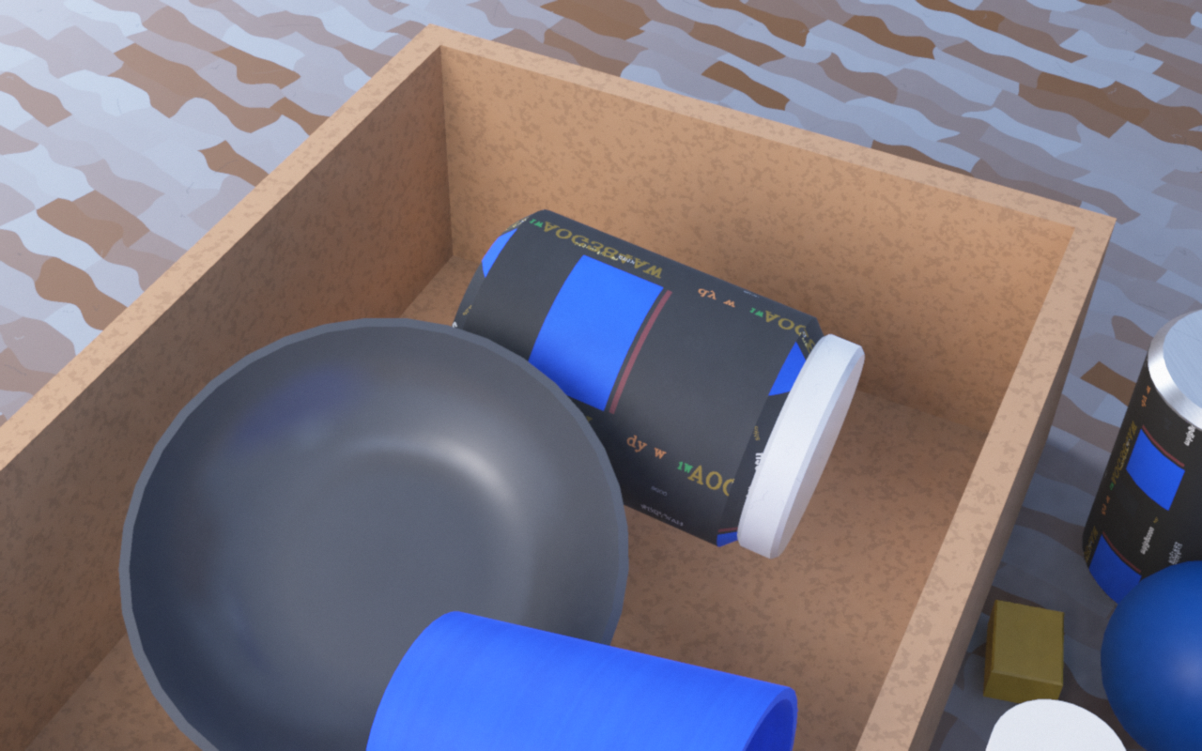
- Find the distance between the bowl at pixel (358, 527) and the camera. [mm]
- approx. 512 mm
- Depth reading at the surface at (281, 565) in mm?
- approx. 506 mm
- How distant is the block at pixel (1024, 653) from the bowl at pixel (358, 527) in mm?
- approx. 248 mm
